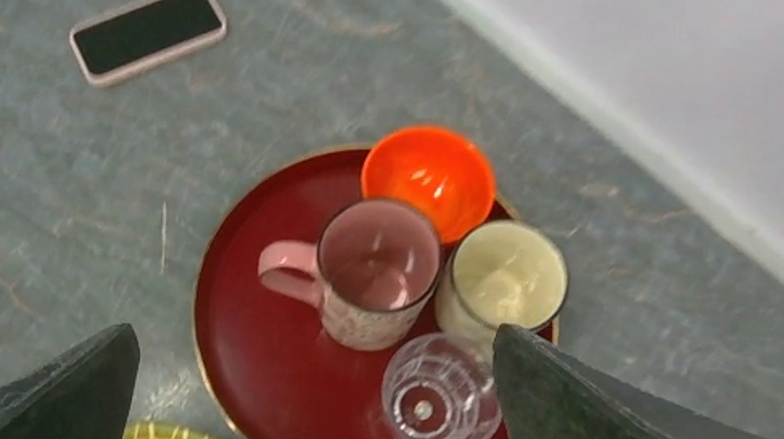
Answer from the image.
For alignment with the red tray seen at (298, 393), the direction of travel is left.
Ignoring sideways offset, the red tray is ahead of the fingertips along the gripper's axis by seventeen centimetres.
